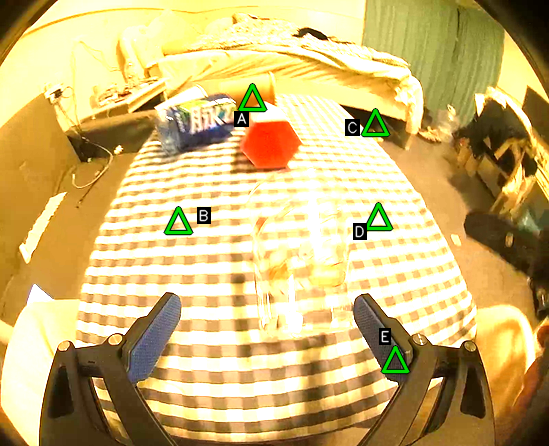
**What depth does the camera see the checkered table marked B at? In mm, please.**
192 millimetres

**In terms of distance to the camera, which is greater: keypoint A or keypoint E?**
keypoint A

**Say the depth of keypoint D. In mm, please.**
202 millimetres

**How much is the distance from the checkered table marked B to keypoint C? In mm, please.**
1876 millimetres

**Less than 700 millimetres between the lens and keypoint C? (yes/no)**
no

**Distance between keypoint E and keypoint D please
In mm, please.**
170 millimetres

